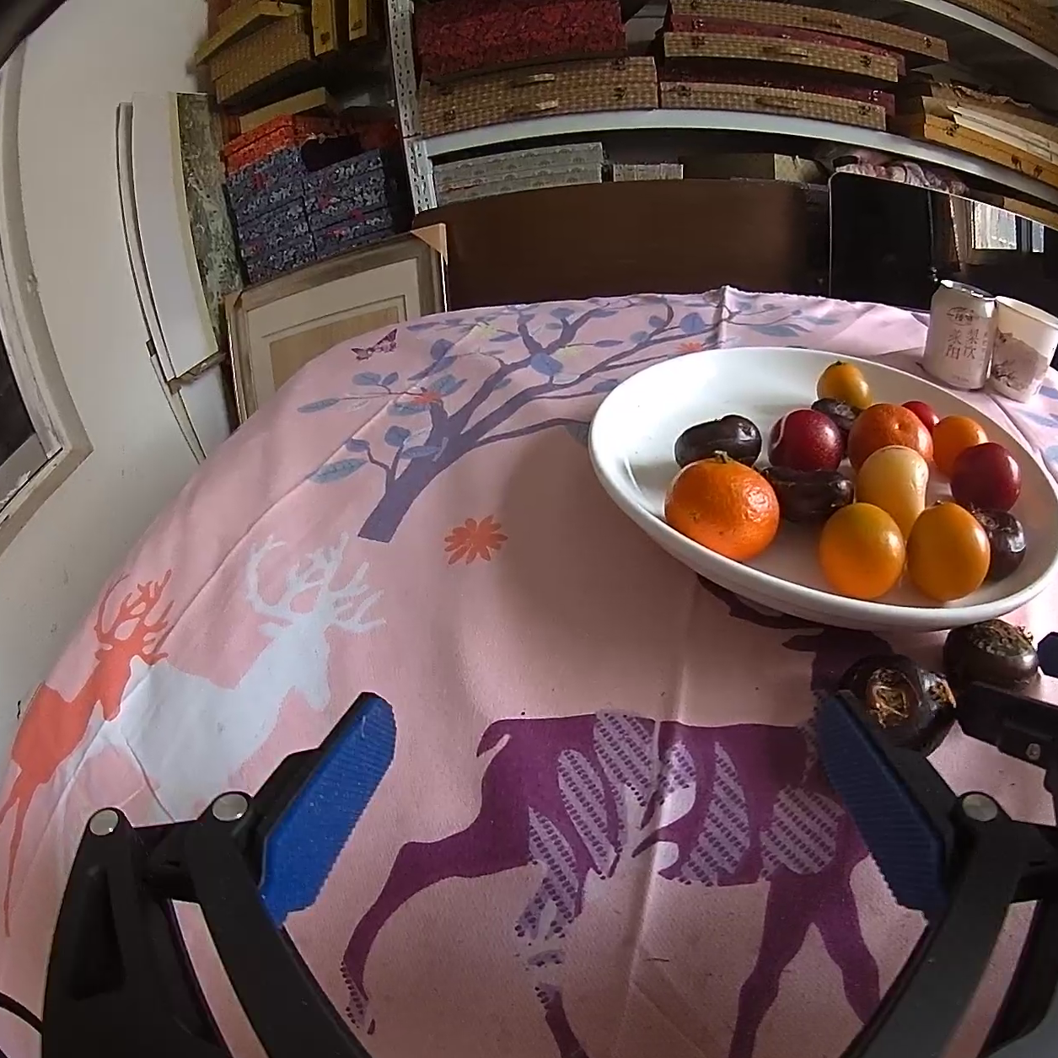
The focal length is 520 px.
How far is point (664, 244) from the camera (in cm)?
99.2
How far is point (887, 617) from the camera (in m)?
0.148
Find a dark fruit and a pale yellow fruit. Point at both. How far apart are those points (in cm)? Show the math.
Dark fruit: pixel (730, 435), depth ≈ 22.7 cm
Pale yellow fruit: pixel (894, 477), depth ≈ 19.3 cm
Difference across the image ≈ 6.9 cm
Depth difference = 22.7 − 19.3 = 3.4 cm
Straight-line distance = √(difference across the image² + depth difference²) = √(6.9² + 3.4²) = 7.7 cm
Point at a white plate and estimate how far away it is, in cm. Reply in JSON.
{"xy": [759, 382], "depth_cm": 33.0}
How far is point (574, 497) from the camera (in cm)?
26.7
